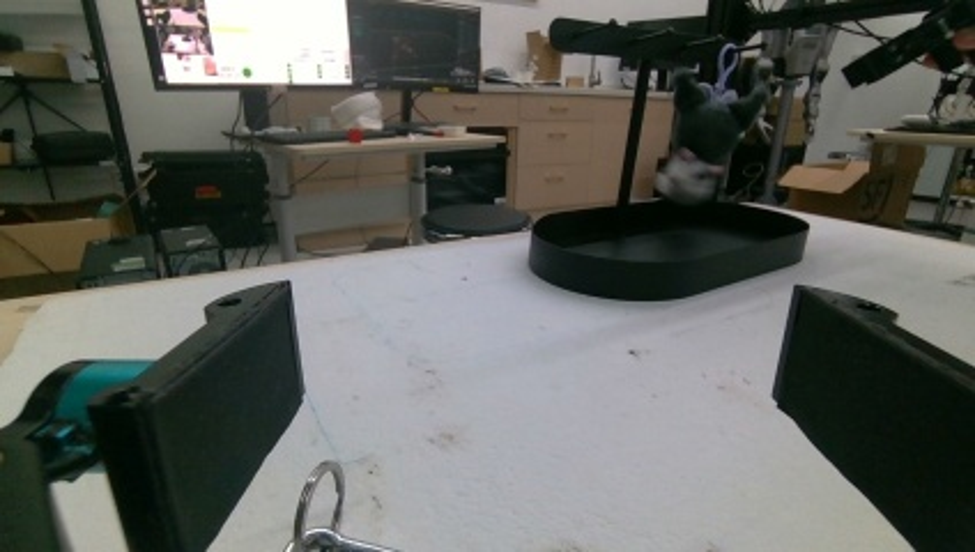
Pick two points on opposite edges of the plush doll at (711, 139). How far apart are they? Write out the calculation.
Physical size: about 11.5 cm
Opposite edges: (701, 204), (720, 88)
Size in the image = sqrt((720 - 701)^2 + (204 - 88)^2) = 118 px
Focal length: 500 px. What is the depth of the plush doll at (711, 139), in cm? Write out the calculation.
Distance from the camera = focal length * physical size / size in the image = 500 * 11.5 / 118 = 48.7 cm
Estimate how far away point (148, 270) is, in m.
1.285
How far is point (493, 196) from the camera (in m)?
2.992
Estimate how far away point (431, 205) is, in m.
2.773
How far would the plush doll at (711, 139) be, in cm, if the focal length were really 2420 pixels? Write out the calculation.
Distance from the camera = focal length * physical size / size in the image = 2420 * 11.5 / 118 = 235.8 cm
